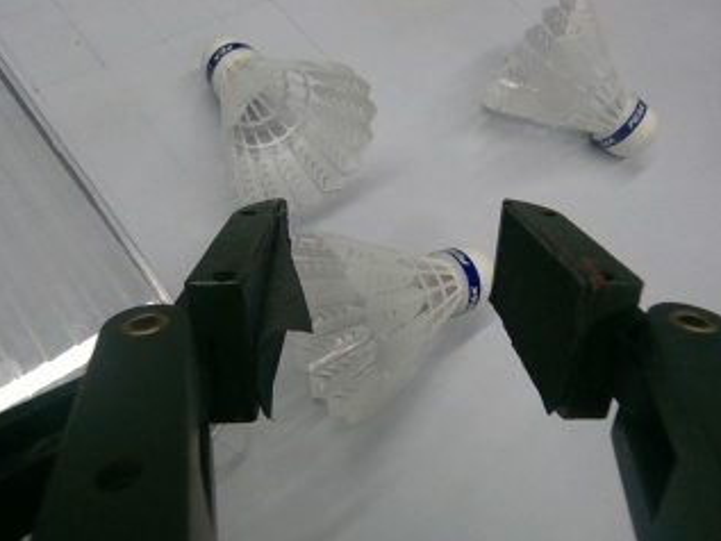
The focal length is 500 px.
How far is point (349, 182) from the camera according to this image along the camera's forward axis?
218mm

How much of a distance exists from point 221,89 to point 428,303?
12.2cm

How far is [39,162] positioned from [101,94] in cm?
4.1

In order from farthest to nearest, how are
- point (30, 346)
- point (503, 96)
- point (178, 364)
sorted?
point (503, 96) → point (30, 346) → point (178, 364)

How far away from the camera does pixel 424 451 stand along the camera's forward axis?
0.579 ft

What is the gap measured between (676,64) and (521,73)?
0.108 meters

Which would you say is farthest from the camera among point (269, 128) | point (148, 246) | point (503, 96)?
point (503, 96)

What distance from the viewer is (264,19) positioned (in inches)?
9.83

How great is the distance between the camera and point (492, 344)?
0.645 feet

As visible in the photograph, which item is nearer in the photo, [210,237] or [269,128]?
[210,237]

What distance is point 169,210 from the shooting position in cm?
20.1

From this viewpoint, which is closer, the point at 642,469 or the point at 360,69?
the point at 642,469

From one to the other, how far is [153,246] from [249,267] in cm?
12.6

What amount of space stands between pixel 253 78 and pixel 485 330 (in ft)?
0.430

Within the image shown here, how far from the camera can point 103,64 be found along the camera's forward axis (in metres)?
0.225

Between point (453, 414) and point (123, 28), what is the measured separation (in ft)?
0.753

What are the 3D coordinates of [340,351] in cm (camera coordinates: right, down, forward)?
(-0.8, 3.0, 18.7)

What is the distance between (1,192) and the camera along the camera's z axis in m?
0.193

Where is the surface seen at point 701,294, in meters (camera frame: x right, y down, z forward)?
(0.156, 0.011, 0.221)

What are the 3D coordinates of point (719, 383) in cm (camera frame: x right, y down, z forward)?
(4.7, 1.5, 6.3)

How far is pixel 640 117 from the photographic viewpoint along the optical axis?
224 millimetres

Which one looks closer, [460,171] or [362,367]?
[362,367]

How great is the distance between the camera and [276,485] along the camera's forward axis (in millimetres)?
165
